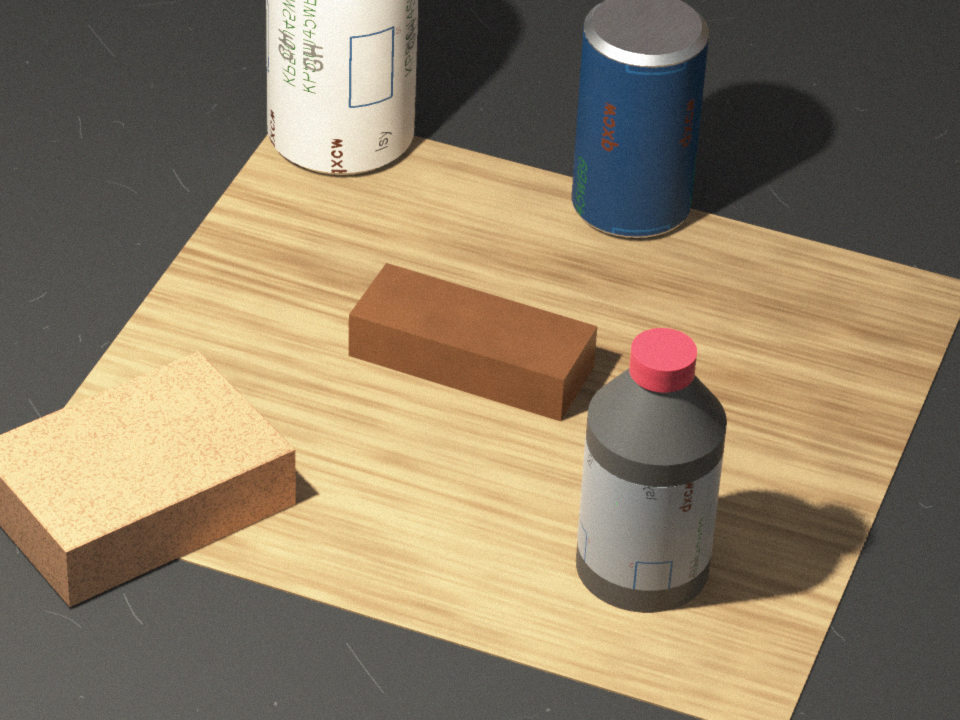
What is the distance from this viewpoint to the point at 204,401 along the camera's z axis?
5.001ft

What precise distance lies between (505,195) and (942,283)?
0.800ft

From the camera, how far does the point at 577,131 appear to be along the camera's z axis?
1.677 meters

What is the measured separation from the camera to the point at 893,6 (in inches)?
73.83

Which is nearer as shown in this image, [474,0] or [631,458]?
[631,458]

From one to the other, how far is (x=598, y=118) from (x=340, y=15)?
0.483ft

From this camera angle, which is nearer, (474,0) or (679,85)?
(679,85)

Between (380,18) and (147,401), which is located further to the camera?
(380,18)

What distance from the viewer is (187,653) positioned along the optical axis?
4.756 ft

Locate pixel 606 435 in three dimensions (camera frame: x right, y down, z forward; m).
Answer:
(0.058, 0.035, 1.425)

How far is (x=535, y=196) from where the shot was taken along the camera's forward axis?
5.640ft

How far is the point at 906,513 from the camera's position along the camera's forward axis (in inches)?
60.62

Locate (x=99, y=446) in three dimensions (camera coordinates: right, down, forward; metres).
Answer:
(-0.183, 0.042, 1.497)

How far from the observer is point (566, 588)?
148.9 centimetres

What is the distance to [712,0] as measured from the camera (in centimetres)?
187.3

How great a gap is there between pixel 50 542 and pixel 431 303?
256 mm

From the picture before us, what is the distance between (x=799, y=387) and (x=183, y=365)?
318 millimetres
